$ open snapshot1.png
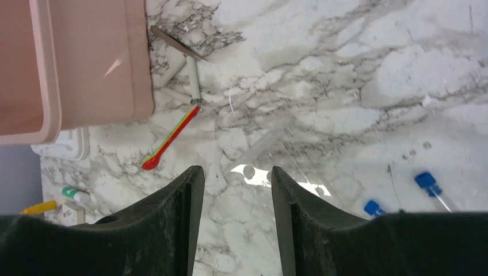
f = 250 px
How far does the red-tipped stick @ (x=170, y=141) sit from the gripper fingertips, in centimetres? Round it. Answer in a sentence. Right now, the red-tipped stick @ (x=170, y=141) is 23 centimetres from the gripper tips.
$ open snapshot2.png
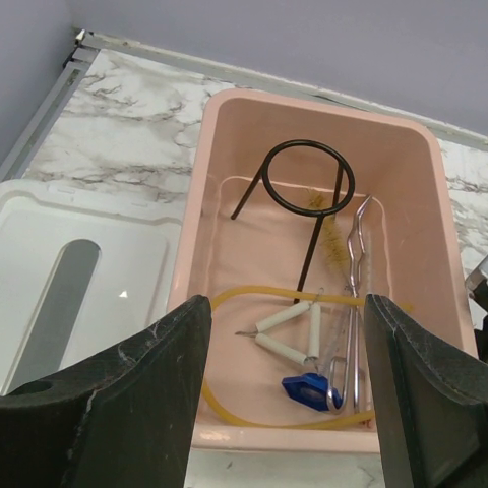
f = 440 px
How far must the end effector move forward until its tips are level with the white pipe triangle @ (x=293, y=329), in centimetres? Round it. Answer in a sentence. Projected onto the approach axis, the distance from the fingertips to the white pipe triangle @ (x=293, y=329) comes to 14 centimetres.
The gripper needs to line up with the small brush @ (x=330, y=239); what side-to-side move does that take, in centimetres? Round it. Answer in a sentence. I need to move sideways to line up with the small brush @ (x=330, y=239), and the move is 3 centimetres right.
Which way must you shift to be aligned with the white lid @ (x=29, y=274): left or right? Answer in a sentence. Aligning the TCP with the white lid @ (x=29, y=274) requires a shift to the left.
